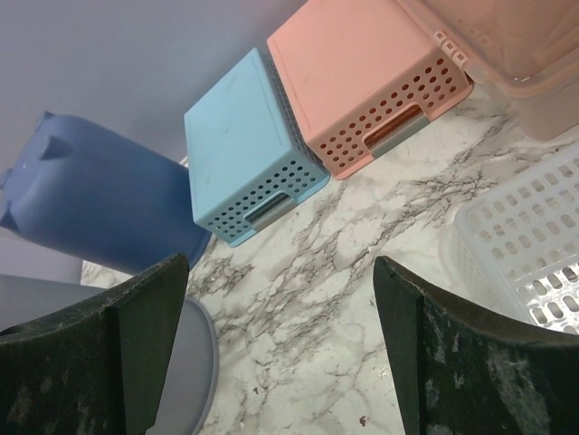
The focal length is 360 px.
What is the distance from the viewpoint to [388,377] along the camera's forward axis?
36.7cm

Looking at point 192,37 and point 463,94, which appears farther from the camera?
point 192,37

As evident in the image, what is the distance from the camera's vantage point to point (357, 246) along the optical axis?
1.462 feet

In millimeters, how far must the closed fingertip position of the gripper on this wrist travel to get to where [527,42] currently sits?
245

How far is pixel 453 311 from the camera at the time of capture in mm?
87

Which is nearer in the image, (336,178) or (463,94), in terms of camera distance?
(463,94)

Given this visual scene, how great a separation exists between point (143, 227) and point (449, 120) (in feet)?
1.526

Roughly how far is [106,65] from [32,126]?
0.199 metres

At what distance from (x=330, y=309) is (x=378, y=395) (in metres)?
0.109

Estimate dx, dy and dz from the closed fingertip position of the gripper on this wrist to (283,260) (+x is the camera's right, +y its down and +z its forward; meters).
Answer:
(-0.007, 0.038, 0.361)

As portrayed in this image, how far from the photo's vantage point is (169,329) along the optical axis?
0.131 m

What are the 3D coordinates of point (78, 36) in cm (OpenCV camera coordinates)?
(-34.1, -29.1, 55.7)

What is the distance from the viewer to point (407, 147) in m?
0.452

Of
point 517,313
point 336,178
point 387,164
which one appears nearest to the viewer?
point 517,313

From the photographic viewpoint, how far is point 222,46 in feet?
2.030

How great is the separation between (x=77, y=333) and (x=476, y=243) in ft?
0.868

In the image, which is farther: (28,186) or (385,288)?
(28,186)

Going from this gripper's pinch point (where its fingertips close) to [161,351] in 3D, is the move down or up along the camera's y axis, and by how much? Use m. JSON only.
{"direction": "down", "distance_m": 0.026}

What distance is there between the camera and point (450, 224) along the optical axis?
385 millimetres

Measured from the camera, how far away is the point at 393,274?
11.8 cm

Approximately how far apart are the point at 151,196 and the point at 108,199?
0.066 meters

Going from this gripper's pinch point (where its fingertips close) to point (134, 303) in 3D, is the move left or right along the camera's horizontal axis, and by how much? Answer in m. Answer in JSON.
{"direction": "left", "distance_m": 0.040}

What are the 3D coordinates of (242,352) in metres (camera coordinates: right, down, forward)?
(-0.071, 0.185, 0.496)

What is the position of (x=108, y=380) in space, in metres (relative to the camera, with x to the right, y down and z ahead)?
(-0.046, 0.040, 0.088)

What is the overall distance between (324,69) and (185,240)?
356mm

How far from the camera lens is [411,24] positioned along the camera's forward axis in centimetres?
40.9

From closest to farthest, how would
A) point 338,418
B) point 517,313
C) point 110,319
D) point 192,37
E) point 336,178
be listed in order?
1. point 110,319
2. point 517,313
3. point 338,418
4. point 336,178
5. point 192,37
